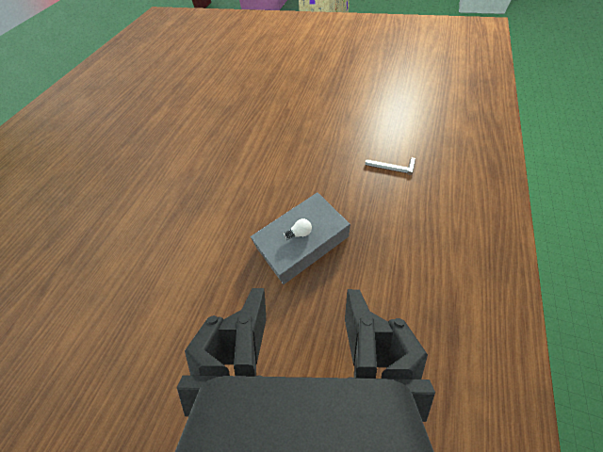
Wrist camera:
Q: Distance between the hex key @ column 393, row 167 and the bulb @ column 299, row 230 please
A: 8.0 inches
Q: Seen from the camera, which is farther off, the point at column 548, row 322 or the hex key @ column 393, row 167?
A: the point at column 548, row 322
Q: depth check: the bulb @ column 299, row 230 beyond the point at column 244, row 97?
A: no
